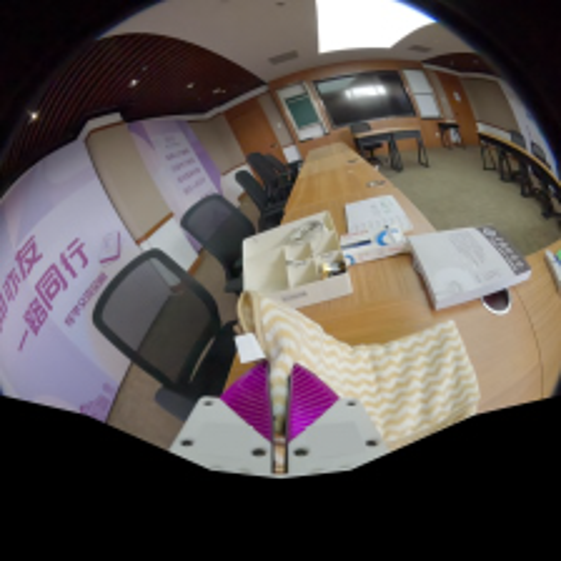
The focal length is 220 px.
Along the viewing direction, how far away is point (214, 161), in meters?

4.16 metres

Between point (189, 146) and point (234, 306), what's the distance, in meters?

3.38 metres

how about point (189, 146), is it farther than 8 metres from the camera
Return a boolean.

false

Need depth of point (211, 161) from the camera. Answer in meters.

4.00 metres

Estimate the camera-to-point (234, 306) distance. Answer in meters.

1.96 metres

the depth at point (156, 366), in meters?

0.67 metres

